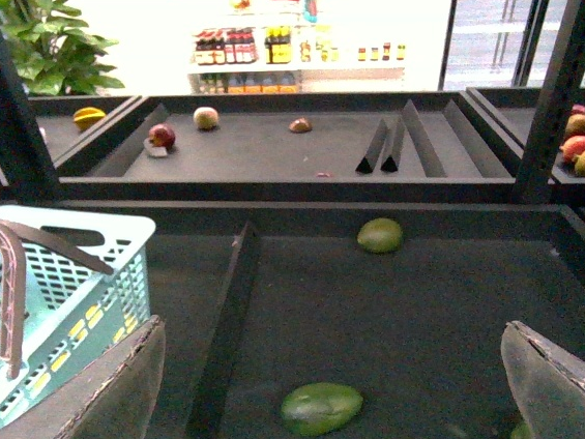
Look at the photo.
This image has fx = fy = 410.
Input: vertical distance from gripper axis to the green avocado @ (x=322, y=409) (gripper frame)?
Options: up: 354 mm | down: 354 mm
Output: down: 354 mm
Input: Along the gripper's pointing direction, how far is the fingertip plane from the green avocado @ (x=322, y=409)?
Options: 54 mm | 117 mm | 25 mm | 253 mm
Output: 253 mm
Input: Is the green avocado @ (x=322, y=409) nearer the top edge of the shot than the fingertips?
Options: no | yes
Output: no
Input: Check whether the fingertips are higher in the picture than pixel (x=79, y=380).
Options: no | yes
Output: yes
